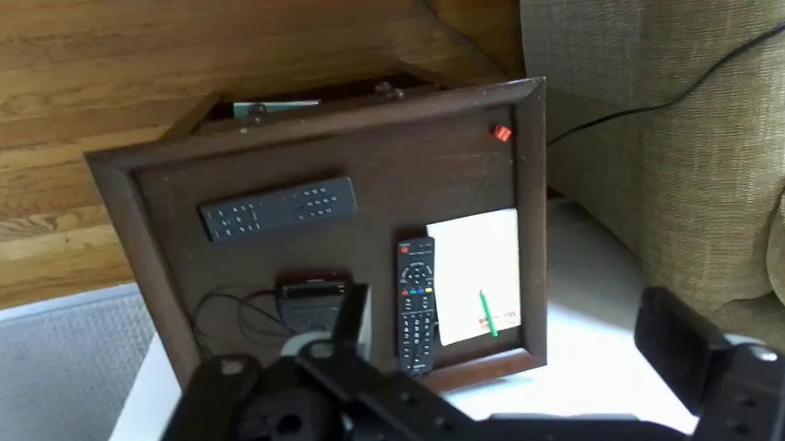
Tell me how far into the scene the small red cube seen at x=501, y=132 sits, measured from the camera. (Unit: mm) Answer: Somewhere near 620 mm.
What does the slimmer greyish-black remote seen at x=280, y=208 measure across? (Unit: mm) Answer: Something like 45 mm.
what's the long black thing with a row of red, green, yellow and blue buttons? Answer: It's a remote control.
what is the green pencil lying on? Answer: the white paper
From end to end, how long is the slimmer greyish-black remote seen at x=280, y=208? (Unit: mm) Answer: Roughly 178 mm at its longest.
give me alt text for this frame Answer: Wrist camera view looking down at a dark wooden side table holding remotes, paper and a few small items, beside a beige sofa.
